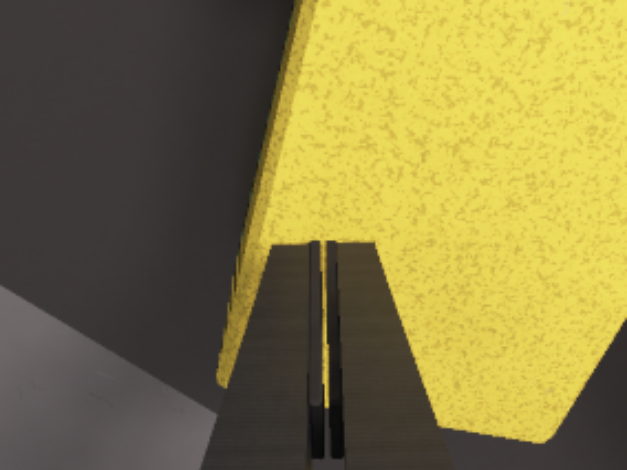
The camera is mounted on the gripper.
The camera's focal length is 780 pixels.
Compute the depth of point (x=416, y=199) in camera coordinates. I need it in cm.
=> It's roughly 13 cm from the lens.
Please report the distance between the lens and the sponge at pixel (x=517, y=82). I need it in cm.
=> About 12 cm from the camera.
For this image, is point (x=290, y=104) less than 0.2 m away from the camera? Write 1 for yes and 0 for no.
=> 1
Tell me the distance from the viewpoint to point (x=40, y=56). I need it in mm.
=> Somewhere near 159 mm.
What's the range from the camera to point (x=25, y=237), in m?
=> Depth: 0.19 m.
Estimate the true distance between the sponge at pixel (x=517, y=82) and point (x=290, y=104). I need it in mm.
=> Roughly 35 mm.
